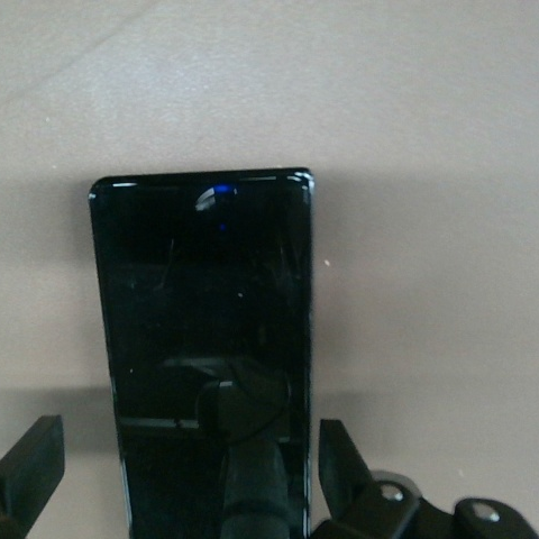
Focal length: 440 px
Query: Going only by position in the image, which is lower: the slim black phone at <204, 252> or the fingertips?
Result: the fingertips
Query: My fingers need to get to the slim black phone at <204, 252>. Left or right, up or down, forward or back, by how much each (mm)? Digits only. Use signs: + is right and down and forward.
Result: 4, -68, -13
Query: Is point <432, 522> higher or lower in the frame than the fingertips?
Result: lower
